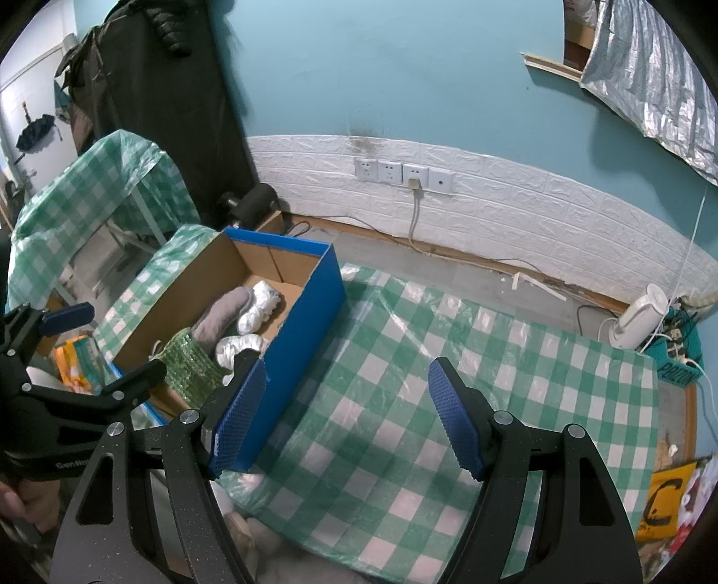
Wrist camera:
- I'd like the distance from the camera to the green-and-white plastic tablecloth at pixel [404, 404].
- About 32.7 cm
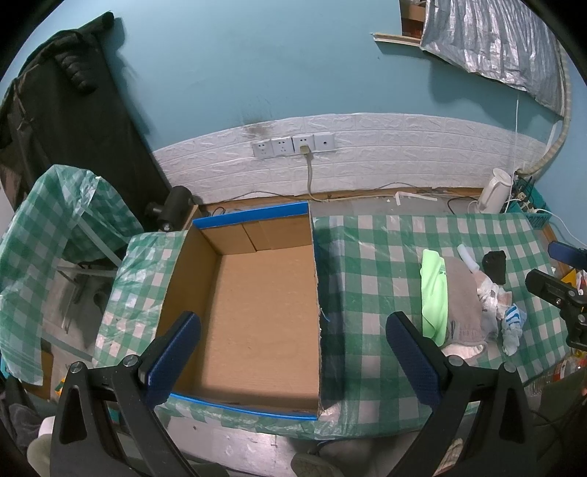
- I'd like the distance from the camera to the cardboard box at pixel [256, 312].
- About 37.7 cm
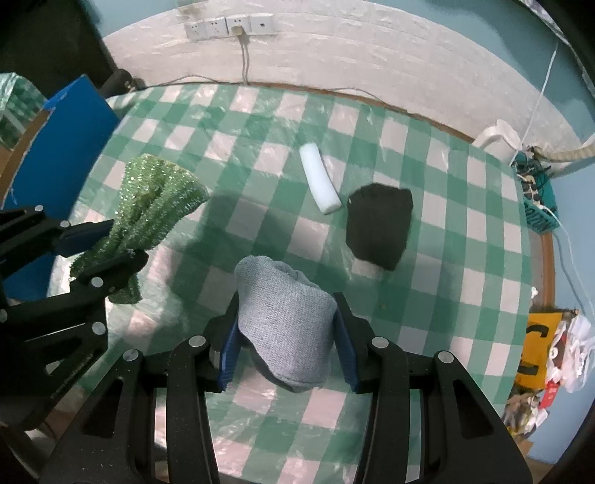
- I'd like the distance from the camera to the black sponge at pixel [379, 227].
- About 17.2 cm
